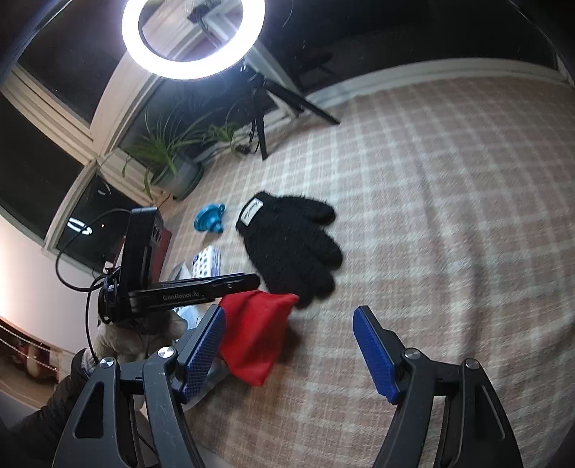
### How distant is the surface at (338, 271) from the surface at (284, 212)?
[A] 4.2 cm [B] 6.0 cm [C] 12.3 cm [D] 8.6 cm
[C]

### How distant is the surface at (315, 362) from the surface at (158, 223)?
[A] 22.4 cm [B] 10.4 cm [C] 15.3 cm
[A]

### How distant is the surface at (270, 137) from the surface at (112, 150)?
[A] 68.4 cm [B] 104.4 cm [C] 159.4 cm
[A]

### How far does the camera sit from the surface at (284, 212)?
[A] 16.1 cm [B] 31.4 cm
[B]

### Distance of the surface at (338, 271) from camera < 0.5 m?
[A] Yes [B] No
[A]

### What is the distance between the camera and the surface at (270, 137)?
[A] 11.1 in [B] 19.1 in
[B]

